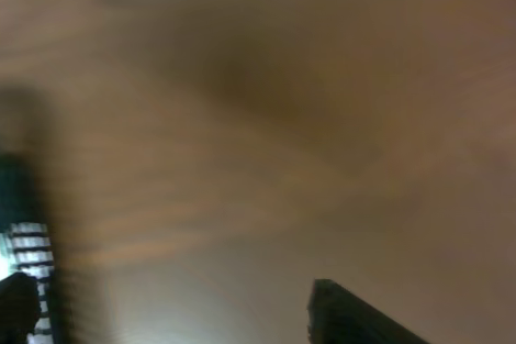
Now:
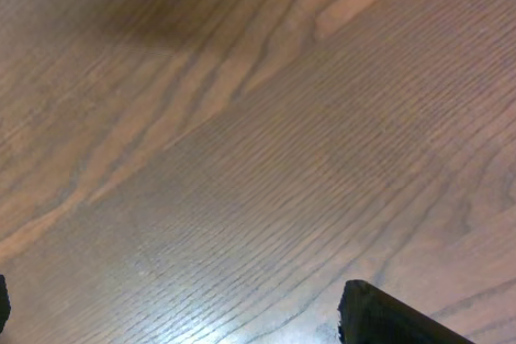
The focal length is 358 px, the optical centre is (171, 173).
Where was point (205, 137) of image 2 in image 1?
[351, 197]
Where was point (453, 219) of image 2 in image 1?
out of view
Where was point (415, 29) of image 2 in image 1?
out of view
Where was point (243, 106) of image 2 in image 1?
[394, 178]
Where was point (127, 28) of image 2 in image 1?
[303, 80]
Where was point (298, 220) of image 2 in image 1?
[423, 300]
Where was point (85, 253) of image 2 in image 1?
[205, 271]
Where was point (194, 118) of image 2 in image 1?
[345, 176]
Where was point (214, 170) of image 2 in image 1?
[352, 230]
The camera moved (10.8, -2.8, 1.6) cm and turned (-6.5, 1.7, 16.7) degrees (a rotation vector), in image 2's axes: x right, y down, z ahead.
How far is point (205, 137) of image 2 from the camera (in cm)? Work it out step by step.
Match in image 1: (351, 197)
Lens distortion: small
Corrected for the turn = (351, 197) rotated by (6.5, -1.7, -16.7) degrees = (333, 106)
Disparity in x = 333 - 205 = 128 px
Pixels from centre = 333 - 171 = 162 px
Depth = (focal length * move right - pixels from centre * move ahead) / disparity = (358 * 10.8 - 162 * 1.6) / 128 = (3866.4 - 259.2) / 128 = 3607.2 / 128 = 28.2 cm
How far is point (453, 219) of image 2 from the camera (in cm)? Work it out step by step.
Match in image 1: out of view, so can't triangulate
Estimated depth ≈ 26.1 cm
